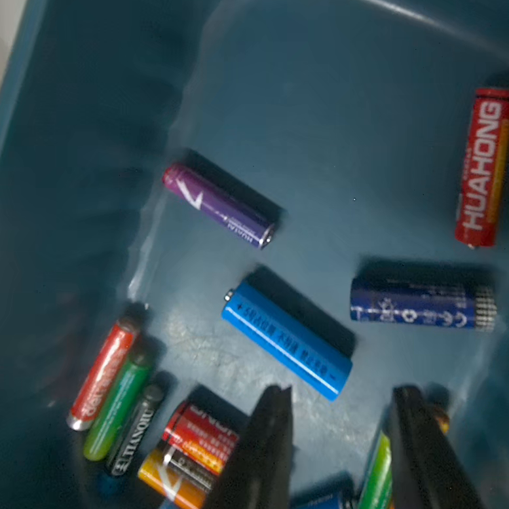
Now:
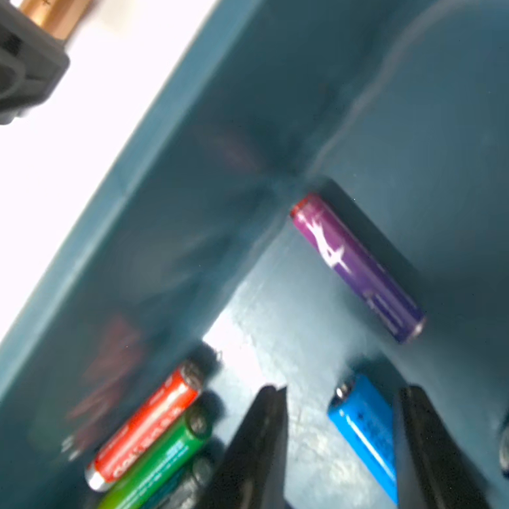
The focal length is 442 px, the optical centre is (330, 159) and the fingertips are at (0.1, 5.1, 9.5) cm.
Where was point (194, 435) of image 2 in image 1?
[138, 366]
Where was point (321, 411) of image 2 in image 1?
[221, 317]
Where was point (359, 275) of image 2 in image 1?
[218, 209]
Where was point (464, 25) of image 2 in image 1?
[252, 13]
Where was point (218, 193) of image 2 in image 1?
[89, 178]
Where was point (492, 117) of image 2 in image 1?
[283, 71]
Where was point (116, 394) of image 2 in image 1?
[70, 351]
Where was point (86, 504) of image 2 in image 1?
[74, 445]
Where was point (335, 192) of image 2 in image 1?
[193, 156]
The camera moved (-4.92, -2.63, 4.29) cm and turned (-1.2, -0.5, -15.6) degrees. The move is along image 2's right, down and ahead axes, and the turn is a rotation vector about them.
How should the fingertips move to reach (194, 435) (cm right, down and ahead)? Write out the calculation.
In image 1: (138, 366)
Lens distortion: small
With the camera's turn undone = (138, 366) rotated by (1.2, 0.5, 15.6) degrees = (97, 296)
Disparity in y = 296 − 435 = -139 px
Pixels from centre = 296 − 159 = 137 px
Depth = (focal length × move down − pixels from centre × move ahead) ÷ disparity = (442 × (-2.63) − 137 × 4.29) ÷ (-139) = (-1162.46 − 587.73) ÷ (-139) = -1750.19 ÷ (-139) = 12.6 cm
Right of the camera ≈ -3.9 cm
Down from the camera ≈ 7.4 cm
Offset = (right, down, depth) − fingertips = (-3.9, 7.4, 12.6) − (0.1, 5.1, 9.5) = (-4.0, 2.3, 3.1) cm
Between the fingers? no
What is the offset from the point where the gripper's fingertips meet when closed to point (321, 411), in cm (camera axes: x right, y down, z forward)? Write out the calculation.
In image 1: (221, 317)
Lens distortion: small
With the camera's turn undone = (221, 317) rotated by (1.2, 0.5, 15.6) degrees = (189, 272)
Disparity in y = 272 − 411 = -139 px
Pixels from centre = 272 − 159 = 113 px
Depth = (focal length × move down − pixels from centre × move ahead) ÷ disparity = (442 × (-2.63) − 113 × 4.29) ÷ (-139) = (-1162.46 − 484.77) ÷ (-139) = -1647.23 ÷ (-139) = 11.9 cm
Right of the camera ≈ -0.2 cm
Down from the camera ≈ 6.4 cm
Offset = (right, down, depth) − fingertips = (-0.2, 6.4, 11.9) − (0.1, 5.1, 9.5) = (-0.3, 1.3, 2.4) cm
Between the fingers? no
